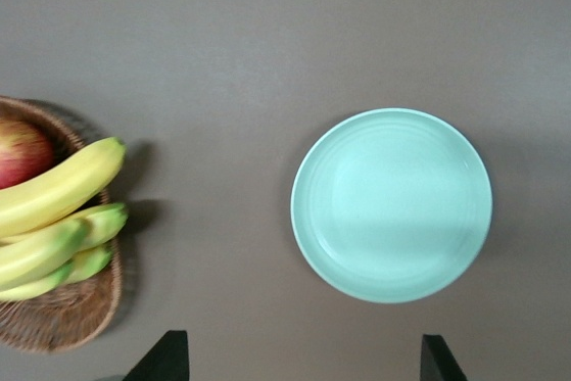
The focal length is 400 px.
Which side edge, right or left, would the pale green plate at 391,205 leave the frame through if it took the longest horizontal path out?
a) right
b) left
b
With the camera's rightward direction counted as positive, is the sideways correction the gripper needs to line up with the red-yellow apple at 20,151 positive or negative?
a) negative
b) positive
a
